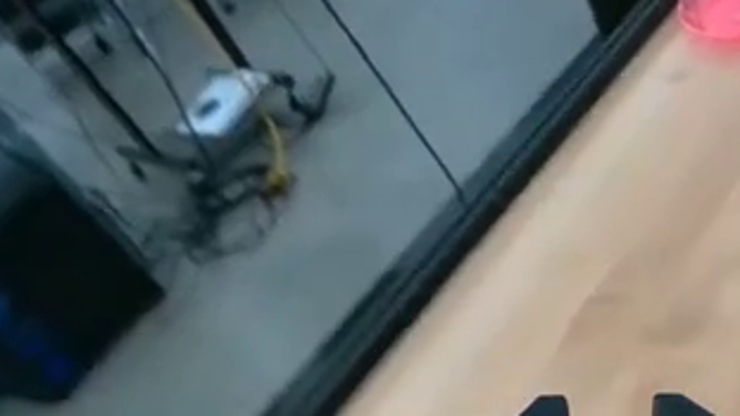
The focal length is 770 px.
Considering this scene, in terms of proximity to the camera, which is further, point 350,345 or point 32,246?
point 32,246

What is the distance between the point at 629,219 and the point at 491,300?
10.9 centimetres

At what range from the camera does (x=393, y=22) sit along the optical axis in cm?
333.5

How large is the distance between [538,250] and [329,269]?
71.76 inches

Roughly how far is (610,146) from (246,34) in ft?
11.83

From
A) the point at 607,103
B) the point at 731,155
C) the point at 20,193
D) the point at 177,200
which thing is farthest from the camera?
the point at 177,200

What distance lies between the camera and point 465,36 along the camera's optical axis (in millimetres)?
2944

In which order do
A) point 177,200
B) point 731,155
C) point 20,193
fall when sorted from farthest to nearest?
point 177,200 → point 20,193 → point 731,155

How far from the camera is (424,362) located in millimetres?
501

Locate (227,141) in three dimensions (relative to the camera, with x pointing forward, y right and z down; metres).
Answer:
(3.160, -0.520, -0.243)

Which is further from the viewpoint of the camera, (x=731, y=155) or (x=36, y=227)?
(x=36, y=227)

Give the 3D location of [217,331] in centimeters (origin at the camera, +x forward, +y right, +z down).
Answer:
(237.7, -43.5, 36.9)

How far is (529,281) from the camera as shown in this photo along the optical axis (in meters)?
0.51

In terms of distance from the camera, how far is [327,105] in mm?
3192

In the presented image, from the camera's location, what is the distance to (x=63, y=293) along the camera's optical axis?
2.54 meters

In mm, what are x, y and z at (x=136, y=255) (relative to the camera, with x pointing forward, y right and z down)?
(2689, -732, 164)

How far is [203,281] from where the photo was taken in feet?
8.65

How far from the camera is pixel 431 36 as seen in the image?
120.87 inches

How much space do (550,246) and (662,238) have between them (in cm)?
8.1

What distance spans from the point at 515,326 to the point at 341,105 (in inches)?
106.08

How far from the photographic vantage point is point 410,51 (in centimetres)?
306.3

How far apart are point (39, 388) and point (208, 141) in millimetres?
1068

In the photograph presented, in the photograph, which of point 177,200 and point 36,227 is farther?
point 177,200
